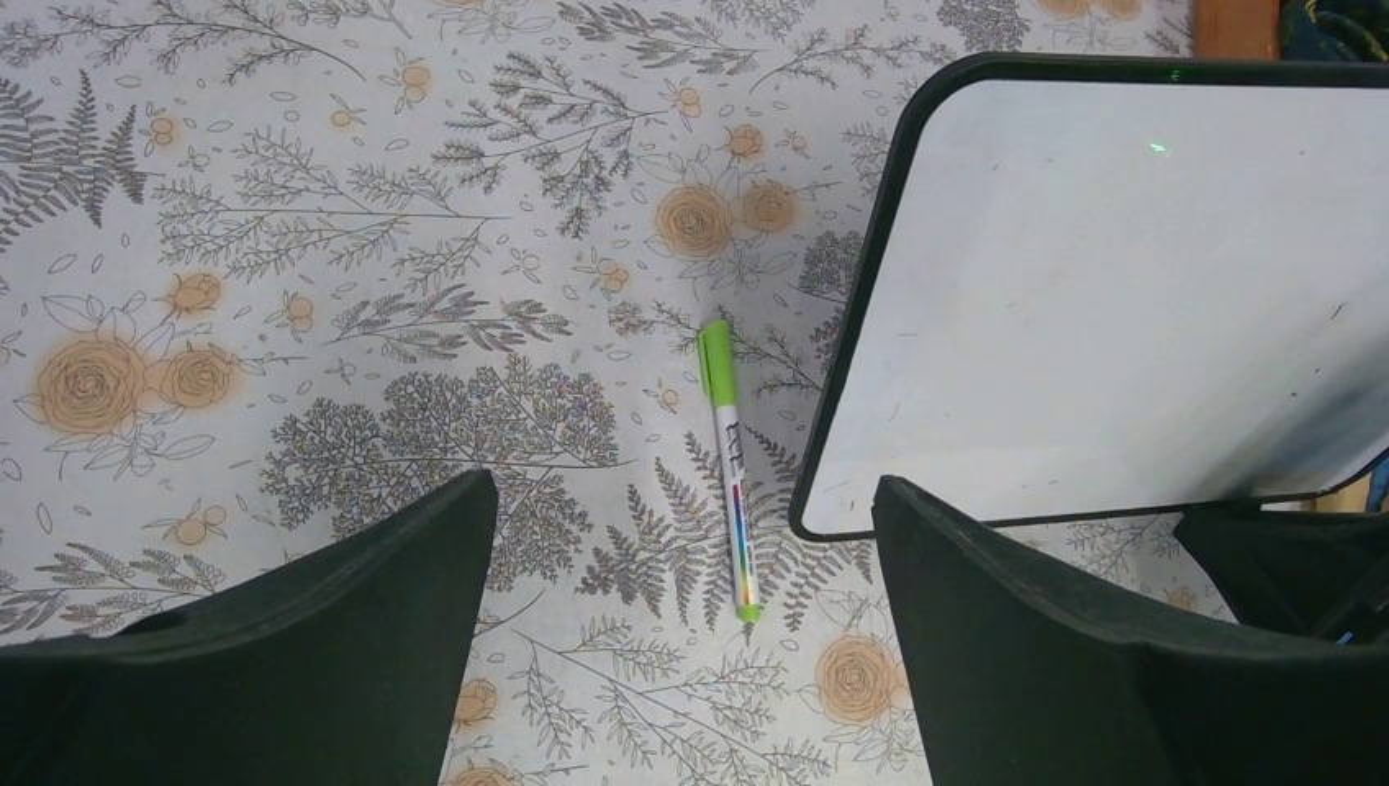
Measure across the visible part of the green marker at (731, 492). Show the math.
Physical size: about 14.2 cm
Opposite edges: (713, 322), (745, 623)
Size in the image = sqrt((745 - 713)^2 + (623 - 322)^2) = 303 px
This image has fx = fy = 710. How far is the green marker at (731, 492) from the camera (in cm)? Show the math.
Distance from the camera = focal length * physical size / size in the image = 710 * 14.2 / 303 = 33.3 cm
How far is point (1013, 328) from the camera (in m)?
0.238
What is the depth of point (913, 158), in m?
0.186
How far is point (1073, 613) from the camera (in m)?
0.078
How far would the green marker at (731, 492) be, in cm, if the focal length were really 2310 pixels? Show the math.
Distance from the camera = focal length * physical size / size in the image = 2310 * 14.2 / 303 = 108.3 cm
